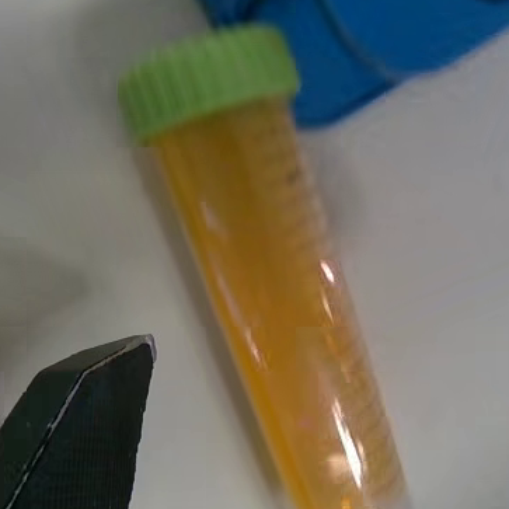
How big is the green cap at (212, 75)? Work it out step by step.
Physical size ≈ 3.2 cm
Edges: (120, 105), (287, 52)
Apparent size = √((287 − 120)² + (105 − 52)²) = 175 px
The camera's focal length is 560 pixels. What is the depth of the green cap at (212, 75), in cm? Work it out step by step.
Depth = focal length × physical size ÷ apparent size = 560 × 3.2 ÷ 175 = 10.2 cm
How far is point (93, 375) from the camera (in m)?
0.076
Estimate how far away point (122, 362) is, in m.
0.087
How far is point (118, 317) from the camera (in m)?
0.122
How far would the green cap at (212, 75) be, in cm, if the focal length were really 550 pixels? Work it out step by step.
Depth = focal length × physical size ÷ apparent size = 550 × 3.2 ÷ 175 = 10.1 cm
